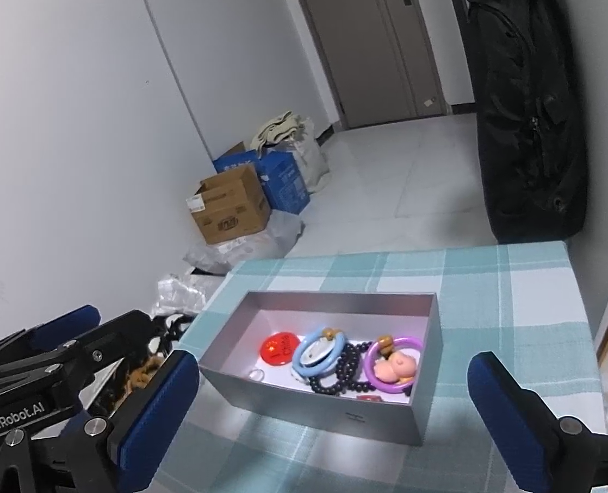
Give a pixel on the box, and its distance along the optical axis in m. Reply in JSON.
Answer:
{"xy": [316, 408], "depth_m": 0.210}

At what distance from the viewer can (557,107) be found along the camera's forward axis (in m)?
0.31

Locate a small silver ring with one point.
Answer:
(257, 374)

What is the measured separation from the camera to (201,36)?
1.36 m

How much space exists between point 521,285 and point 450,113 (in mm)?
2333

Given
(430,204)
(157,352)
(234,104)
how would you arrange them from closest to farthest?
(157,352) → (430,204) → (234,104)

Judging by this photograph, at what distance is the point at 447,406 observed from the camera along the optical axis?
0.697ft

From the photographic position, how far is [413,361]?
0.802 ft

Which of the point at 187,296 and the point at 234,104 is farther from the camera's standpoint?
the point at 234,104

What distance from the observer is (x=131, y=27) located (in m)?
1.01

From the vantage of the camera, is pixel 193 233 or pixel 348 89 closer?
pixel 193 233

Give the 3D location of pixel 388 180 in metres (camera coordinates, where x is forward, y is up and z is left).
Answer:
(1.571, 0.323, -0.404)

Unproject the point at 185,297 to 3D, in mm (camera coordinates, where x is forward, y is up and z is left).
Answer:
(1144, -178, 427)

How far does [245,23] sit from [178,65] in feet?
2.24

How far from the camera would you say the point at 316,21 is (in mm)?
2129

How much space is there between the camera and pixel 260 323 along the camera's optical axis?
33.5cm

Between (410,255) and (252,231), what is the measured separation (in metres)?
0.96

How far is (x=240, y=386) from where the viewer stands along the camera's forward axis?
0.791 ft

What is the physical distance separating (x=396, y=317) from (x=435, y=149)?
1.72m
